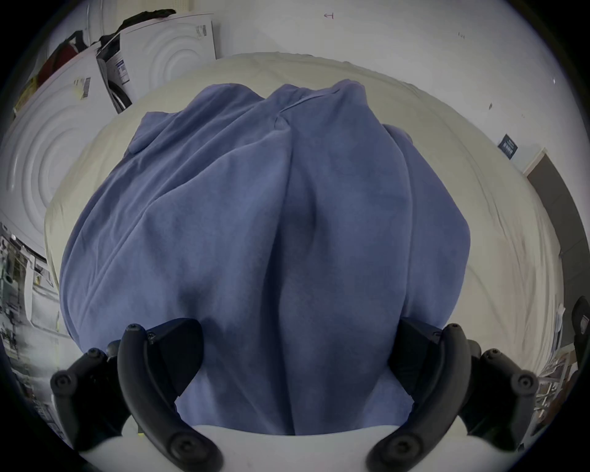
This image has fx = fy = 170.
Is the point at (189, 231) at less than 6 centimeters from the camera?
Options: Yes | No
No
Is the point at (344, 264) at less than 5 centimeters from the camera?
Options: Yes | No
No
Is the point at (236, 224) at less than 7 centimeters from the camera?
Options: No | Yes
No
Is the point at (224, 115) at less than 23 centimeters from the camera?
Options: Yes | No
Yes
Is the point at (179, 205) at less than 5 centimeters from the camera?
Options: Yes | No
No
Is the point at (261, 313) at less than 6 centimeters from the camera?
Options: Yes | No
No
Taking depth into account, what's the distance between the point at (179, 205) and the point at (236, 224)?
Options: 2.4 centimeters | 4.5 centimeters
4.5 centimeters
